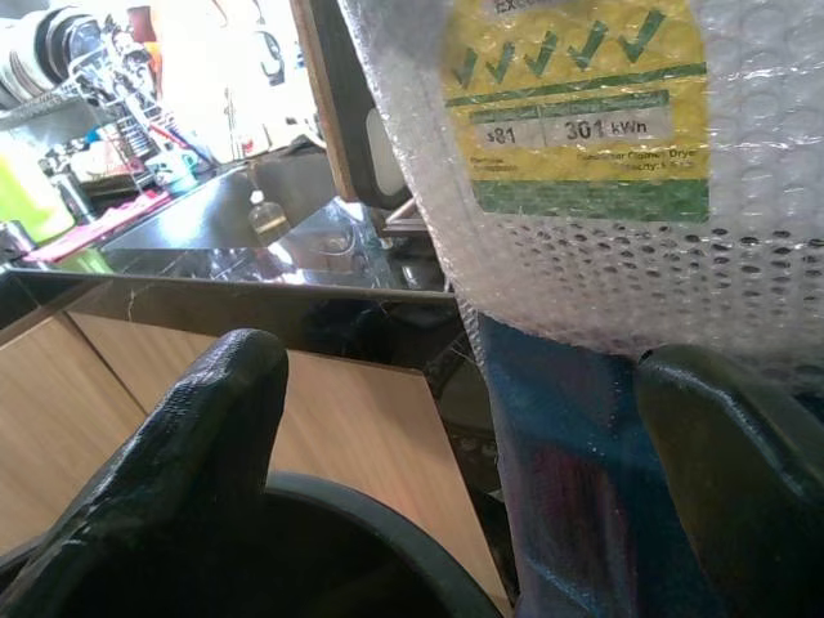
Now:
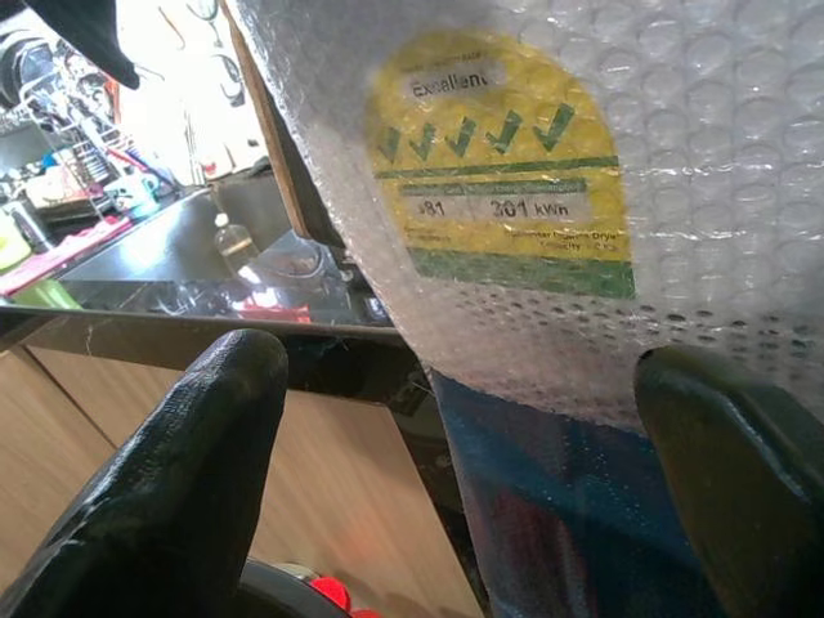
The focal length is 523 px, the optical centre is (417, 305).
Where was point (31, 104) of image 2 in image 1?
[79, 79]
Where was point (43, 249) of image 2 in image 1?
[85, 221]
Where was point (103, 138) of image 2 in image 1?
[146, 114]
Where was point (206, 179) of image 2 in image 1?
[244, 155]
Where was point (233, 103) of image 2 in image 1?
[273, 81]
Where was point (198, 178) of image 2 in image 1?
[238, 152]
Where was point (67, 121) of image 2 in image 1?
[112, 96]
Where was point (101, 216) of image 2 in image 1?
[141, 191]
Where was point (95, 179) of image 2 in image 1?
[137, 154]
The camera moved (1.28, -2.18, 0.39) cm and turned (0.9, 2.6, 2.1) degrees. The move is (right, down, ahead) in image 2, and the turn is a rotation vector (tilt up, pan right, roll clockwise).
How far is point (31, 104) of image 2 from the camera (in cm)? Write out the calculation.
In image 1: (79, 79)
Lens distortion: small
Without the rotation = (79, 79) rotated by (-0.9, -2.6, -2.1) degrees = (38, 95)
Shift in y = 95 − 104 = -9 px, too small to triangulate
Depth by eye ≈ 125.0 cm
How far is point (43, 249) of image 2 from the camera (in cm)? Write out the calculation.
In image 1: (85, 221)
Lens distortion: small
Without the rotation = (85, 221) rotated by (-0.9, -2.6, -2.1) degrees = (49, 240)
Shift in y = 240 − 249 = -9 px, too small to triangulate
Depth by eye ≈ 125.0 cm
